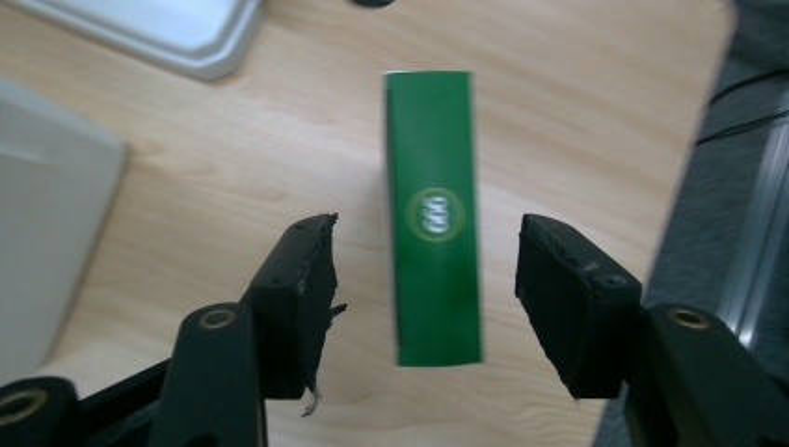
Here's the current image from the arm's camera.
the green box, width
Looks like 2.6 cm.
What is the true length of the green box, not its size in pixels?
Somewhere around 9.0 cm.
